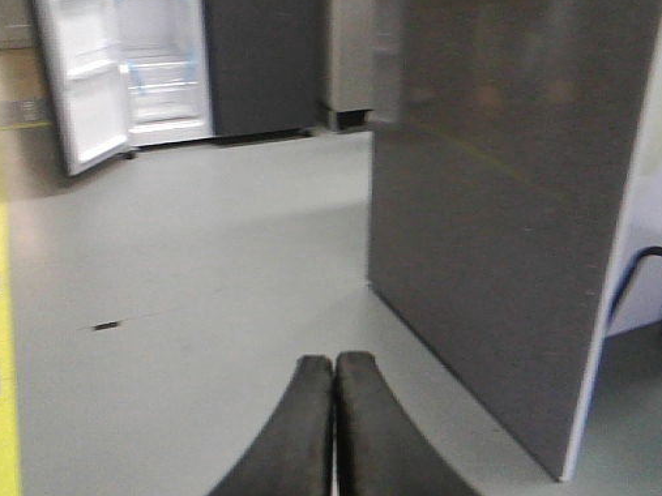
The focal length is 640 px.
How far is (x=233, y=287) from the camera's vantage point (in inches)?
72.36

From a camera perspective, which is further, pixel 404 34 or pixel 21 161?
pixel 21 161

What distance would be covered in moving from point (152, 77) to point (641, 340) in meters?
2.110

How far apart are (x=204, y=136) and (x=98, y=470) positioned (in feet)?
6.126

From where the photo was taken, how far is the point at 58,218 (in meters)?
2.205

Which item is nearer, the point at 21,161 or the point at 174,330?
the point at 174,330

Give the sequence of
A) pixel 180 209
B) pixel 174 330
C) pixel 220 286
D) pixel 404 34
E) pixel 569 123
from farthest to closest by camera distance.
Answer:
pixel 180 209 → pixel 220 286 → pixel 174 330 → pixel 404 34 → pixel 569 123

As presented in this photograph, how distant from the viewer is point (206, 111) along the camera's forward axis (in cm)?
283.2

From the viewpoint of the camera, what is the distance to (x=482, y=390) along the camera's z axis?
1.449 metres

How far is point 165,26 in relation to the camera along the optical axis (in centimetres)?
301.8

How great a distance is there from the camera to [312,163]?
269.4 cm

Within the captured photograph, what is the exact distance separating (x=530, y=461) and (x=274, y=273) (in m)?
0.891

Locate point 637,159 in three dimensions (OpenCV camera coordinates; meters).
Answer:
(0.454, -0.131, 0.955)

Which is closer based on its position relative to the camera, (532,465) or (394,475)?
(394,475)

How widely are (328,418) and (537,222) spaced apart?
114.4 cm

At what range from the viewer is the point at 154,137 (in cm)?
279.1

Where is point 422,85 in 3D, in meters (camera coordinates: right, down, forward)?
(0.200, -0.356, 1.397)

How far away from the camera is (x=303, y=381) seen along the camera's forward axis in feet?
0.341

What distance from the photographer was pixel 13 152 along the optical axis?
9.052 ft

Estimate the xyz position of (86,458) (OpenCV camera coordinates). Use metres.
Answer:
(-0.476, 0.411, 1.290)

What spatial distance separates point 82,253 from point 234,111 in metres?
1.073

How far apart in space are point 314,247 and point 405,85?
0.736m

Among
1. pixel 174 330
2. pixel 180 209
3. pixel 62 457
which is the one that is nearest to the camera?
pixel 62 457
